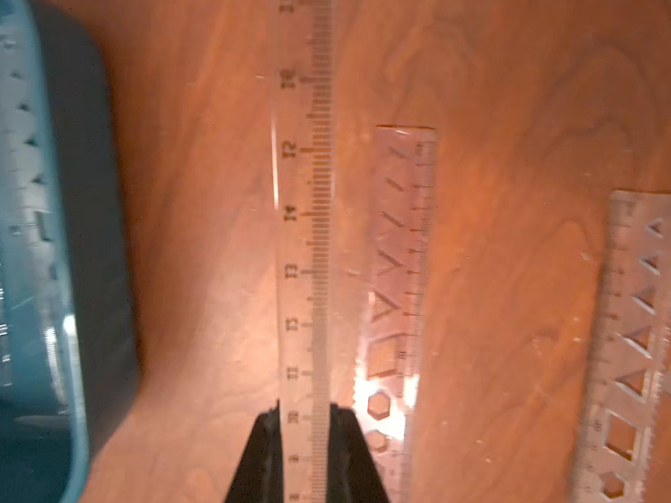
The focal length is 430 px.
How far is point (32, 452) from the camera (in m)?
0.240
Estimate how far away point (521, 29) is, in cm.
19.3
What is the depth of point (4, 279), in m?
0.242
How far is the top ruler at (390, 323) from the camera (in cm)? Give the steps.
Physical size ≈ 2.9 cm
Edges: (364, 321), (422, 326)
Size in the image = √((422 - 364)² + (326 - 321)²) = 58 px
Distance = focal length × physical size / size in the image = 430 × 2.9 / 58 = 21.5 cm
